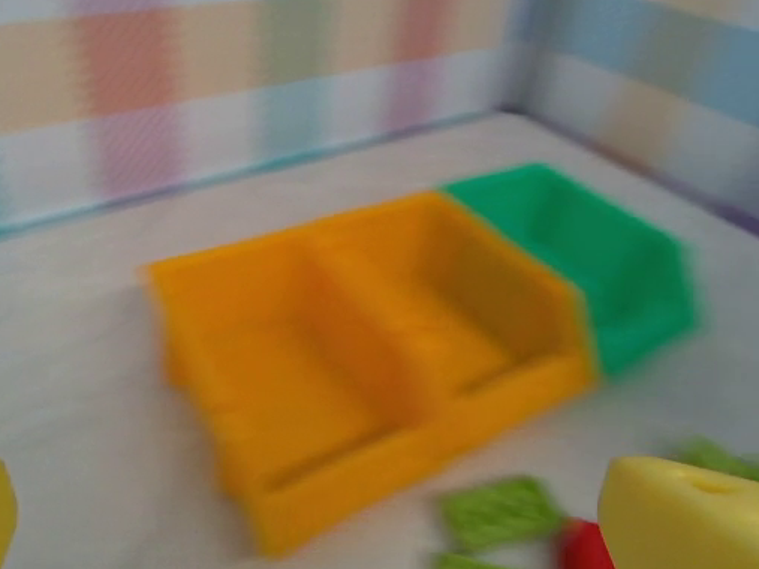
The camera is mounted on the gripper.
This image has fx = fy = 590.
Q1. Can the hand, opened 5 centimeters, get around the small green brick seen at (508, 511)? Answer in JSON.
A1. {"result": true}

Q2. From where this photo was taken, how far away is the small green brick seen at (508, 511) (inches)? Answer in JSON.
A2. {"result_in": 12.8}

